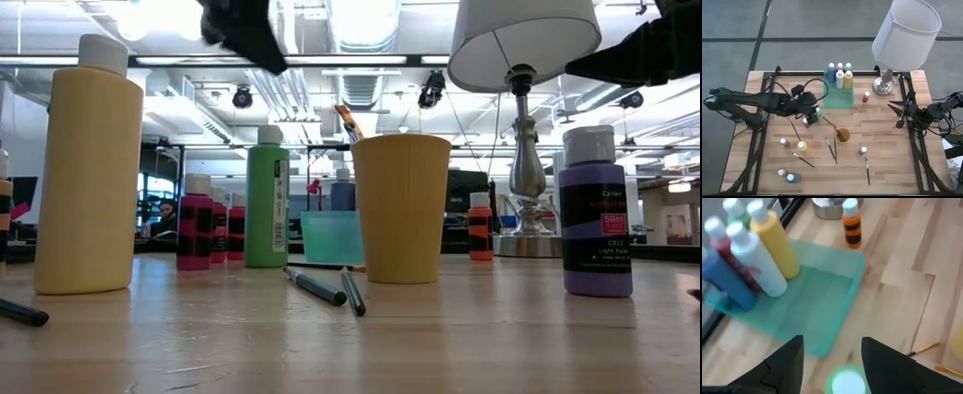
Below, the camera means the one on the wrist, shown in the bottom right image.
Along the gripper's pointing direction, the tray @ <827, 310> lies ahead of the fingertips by 26 cm.
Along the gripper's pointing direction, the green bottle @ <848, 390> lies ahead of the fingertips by 3 cm.
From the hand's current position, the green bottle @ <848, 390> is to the right.
